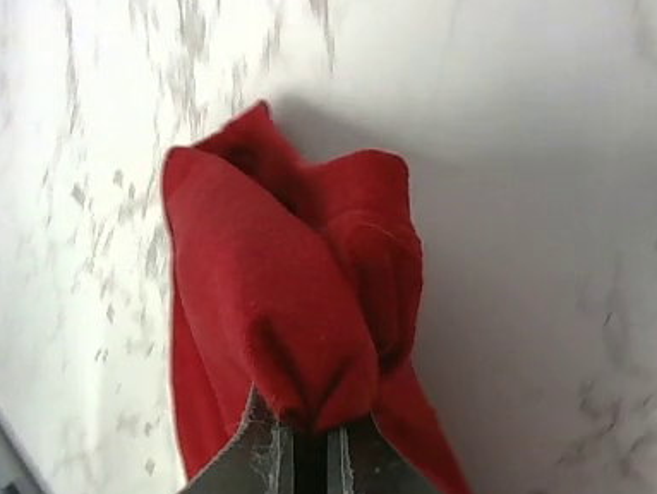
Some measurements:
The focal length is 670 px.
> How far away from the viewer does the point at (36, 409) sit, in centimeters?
I'd estimate 58.4 centimeters.
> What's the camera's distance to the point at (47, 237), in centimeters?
52.7 centimeters, roughly.
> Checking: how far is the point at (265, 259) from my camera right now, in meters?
Its depth is about 0.139 meters.
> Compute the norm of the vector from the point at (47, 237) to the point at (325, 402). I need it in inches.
Roughly 18.5 inches.
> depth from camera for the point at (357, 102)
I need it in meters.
Its depth is about 0.262 meters.
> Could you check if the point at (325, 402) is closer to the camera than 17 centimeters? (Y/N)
Y
